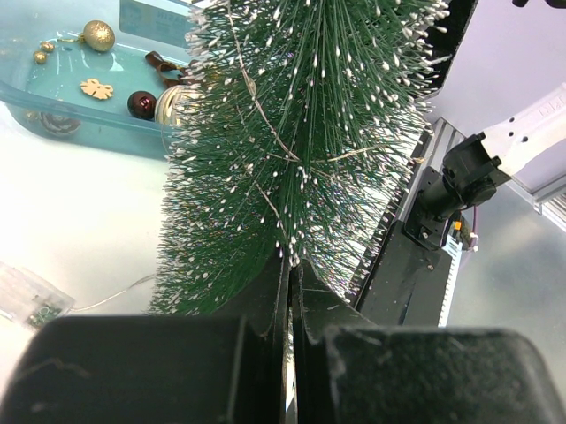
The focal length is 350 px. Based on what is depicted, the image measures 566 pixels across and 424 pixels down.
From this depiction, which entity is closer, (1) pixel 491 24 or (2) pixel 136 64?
(2) pixel 136 64

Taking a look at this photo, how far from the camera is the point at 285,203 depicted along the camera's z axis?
139 mm

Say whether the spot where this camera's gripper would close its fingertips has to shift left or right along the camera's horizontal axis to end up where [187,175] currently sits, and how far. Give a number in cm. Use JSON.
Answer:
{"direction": "left", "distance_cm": 4.4}

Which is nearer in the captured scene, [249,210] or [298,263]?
[298,263]

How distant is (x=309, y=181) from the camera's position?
5.36 inches

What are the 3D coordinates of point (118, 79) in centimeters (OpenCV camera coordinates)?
(-23.1, -18.2, 47.0)

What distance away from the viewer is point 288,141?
132 millimetres

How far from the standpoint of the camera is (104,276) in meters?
0.341

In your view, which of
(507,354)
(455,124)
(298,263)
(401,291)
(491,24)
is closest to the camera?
(507,354)

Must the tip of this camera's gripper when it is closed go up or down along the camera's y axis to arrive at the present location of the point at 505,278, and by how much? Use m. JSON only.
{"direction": "down", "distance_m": 0.099}

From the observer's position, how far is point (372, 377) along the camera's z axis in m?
0.030

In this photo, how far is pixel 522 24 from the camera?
63.6 centimetres

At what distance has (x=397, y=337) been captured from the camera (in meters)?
0.032

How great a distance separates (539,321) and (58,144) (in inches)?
30.37

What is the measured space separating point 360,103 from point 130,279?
311 mm

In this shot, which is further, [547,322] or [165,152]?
[547,322]

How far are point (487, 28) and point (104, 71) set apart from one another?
2.264 feet

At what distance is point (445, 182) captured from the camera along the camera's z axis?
564 mm

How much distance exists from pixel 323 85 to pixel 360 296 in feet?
1.280

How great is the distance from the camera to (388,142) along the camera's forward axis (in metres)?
0.133

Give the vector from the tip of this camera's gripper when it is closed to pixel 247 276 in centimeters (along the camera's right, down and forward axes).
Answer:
(-1.9, 0.8, 0.1)

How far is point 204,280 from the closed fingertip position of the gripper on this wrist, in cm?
4.3

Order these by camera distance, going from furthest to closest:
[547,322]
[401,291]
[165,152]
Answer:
[547,322] → [401,291] → [165,152]

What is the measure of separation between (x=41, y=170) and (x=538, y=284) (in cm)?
80.6

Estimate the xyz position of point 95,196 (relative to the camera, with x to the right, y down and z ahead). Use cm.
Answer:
(-21.2, -1.8, 37.7)

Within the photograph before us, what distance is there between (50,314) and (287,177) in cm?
28.7

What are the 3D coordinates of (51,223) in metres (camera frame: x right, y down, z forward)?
(-0.238, 0.011, 0.345)
